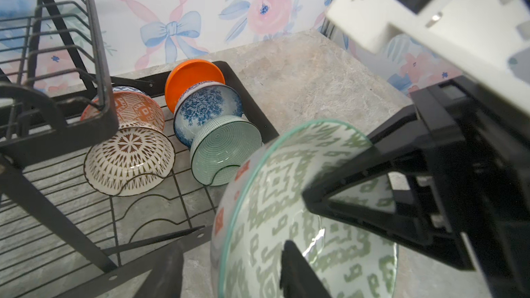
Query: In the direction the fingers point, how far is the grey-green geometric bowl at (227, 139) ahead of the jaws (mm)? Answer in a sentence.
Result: The approach depth from the fingertips to the grey-green geometric bowl at (227, 139) is about 247 mm.
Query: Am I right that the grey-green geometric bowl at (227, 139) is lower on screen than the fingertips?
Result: No.
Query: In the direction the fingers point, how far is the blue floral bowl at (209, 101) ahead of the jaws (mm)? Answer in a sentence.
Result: The approach depth from the fingertips to the blue floral bowl at (209, 101) is about 320 mm.
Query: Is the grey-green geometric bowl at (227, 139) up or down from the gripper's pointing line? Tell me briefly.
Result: The gripper should go down.
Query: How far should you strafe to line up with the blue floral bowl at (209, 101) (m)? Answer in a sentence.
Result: The side-to-side move that centers the gripper on the blue floral bowl at (209, 101) is 0.037 m left.
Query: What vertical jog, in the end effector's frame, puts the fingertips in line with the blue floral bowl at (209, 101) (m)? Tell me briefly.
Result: Go 0.067 m down.
